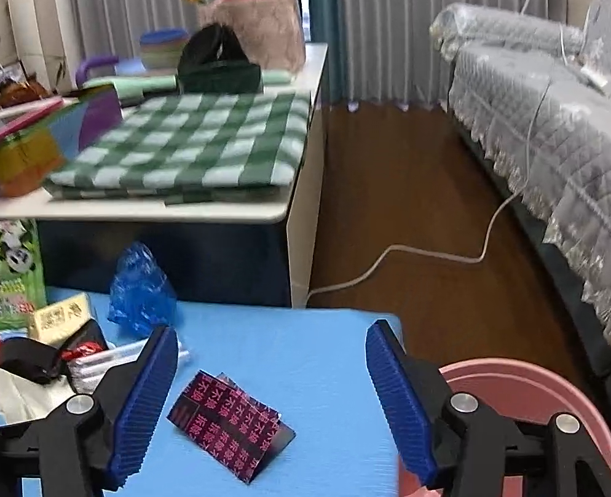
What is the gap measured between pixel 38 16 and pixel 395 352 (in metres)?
2.16

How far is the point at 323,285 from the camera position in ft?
2.66

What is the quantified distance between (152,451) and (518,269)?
2.824ft

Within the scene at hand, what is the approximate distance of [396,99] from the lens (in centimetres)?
195.2

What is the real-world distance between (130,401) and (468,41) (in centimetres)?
159.7

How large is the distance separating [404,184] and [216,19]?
2.476ft

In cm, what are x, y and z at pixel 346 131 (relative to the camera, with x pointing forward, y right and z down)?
(158.2, 18.6, -50.3)

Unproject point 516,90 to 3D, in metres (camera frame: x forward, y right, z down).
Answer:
(0.806, 0.556, -0.398)

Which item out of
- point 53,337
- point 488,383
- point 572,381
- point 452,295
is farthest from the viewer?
point 452,295

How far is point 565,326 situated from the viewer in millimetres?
655

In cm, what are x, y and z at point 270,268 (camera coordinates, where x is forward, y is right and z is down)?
(31.7, -3.0, 1.7)

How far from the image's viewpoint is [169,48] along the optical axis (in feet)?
2.29

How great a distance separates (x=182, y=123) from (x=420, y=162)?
104.4 centimetres

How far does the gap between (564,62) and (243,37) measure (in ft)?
4.07

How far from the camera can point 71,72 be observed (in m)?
1.55

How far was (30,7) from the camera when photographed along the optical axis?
1.22 metres

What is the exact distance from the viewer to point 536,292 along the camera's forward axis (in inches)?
29.28

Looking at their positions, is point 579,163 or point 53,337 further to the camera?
point 579,163

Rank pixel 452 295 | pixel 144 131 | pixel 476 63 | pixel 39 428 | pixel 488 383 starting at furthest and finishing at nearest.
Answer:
pixel 476 63 > pixel 452 295 > pixel 144 131 > pixel 488 383 > pixel 39 428

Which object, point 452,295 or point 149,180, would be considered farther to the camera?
point 452,295

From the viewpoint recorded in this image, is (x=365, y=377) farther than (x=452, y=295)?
No

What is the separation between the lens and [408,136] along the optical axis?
1.53 meters

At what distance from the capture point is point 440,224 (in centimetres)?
97.6
